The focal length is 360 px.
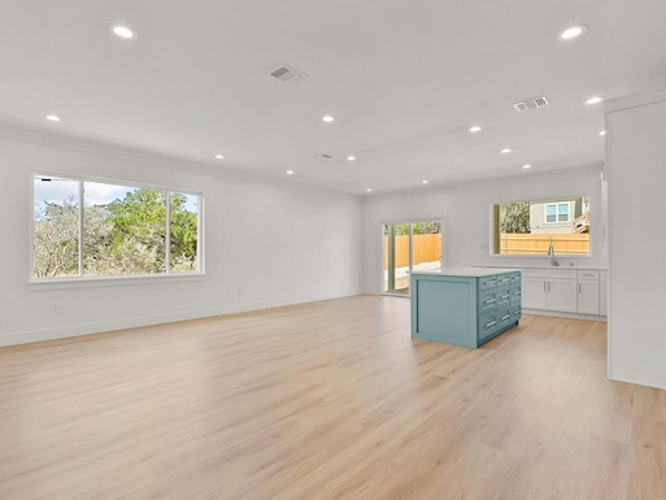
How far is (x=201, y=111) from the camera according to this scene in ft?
12.9

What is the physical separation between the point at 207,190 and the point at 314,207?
2.75 meters

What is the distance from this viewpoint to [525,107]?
383 cm

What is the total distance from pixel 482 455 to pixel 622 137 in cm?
294

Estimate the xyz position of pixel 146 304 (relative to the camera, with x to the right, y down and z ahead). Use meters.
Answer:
(-2.94, 0.86, 5.68)

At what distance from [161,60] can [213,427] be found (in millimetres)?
2779

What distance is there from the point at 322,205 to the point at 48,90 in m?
5.87

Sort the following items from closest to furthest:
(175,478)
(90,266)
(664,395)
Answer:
1. (175,478)
2. (664,395)
3. (90,266)

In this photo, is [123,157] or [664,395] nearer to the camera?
[664,395]

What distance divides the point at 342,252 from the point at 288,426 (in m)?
7.04

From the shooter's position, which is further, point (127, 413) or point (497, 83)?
point (497, 83)

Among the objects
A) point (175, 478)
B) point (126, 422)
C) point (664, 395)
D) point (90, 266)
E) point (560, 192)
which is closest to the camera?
point (175, 478)

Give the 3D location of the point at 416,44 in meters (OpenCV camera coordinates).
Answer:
(0.61, -1.50, 2.67)

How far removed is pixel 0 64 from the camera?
2953 millimetres

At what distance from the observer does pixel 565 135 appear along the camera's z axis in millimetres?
4793

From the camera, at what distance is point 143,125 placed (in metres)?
4.35

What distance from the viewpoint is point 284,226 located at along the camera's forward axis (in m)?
7.86

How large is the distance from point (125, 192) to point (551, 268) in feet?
23.7

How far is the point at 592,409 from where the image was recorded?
260 cm

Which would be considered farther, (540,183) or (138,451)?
(540,183)

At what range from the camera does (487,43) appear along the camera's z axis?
266 centimetres

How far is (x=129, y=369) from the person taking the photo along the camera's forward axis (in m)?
3.54

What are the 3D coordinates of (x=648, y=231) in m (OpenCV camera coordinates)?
(2.64, -0.15, 3.05)
